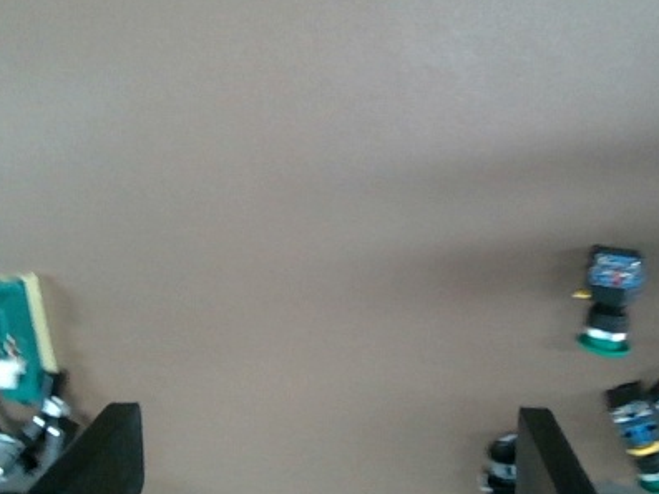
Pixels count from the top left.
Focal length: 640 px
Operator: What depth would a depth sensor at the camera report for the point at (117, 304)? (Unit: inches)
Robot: 24.6 in
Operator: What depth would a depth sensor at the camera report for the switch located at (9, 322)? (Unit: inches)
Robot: 24.3 in
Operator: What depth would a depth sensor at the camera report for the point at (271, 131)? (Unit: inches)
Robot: 21.0 in
